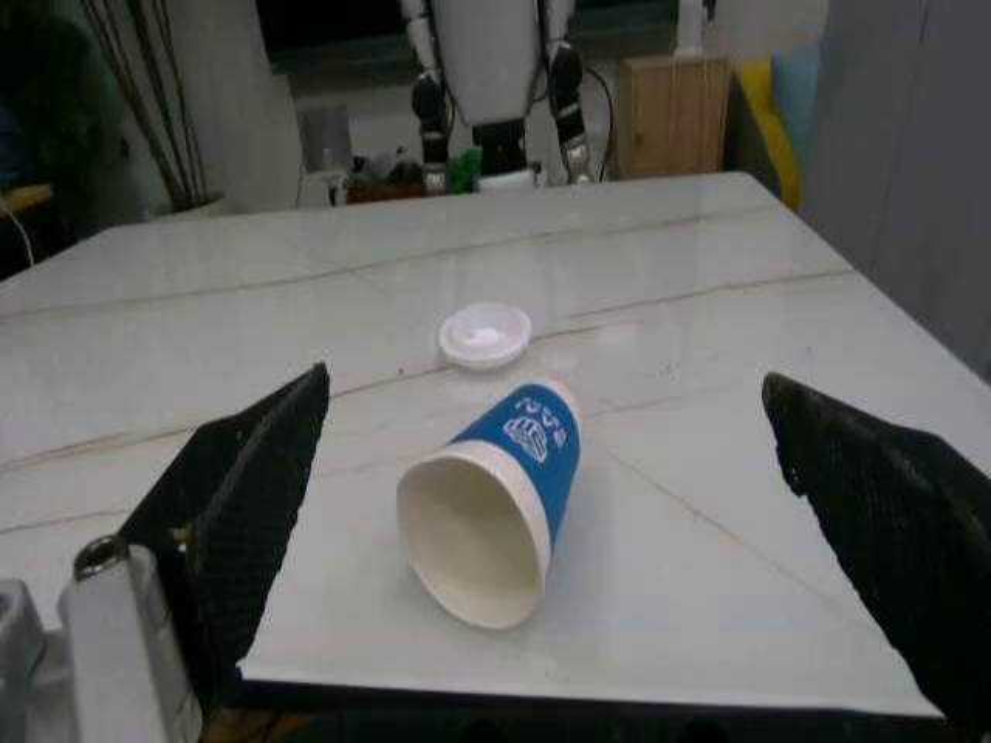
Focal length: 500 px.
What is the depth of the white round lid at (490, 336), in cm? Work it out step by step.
Actual span ≈ 9.4 cm
Edge pixels: (438, 336), (530, 336)
Span in the image = 530 - 438 = 92 px
Depth = focal length · actual span / span in the image = 500 · 9.4 / 92 = 51.1 cm
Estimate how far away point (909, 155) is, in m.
1.14
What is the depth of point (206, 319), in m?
0.64
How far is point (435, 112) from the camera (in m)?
1.05
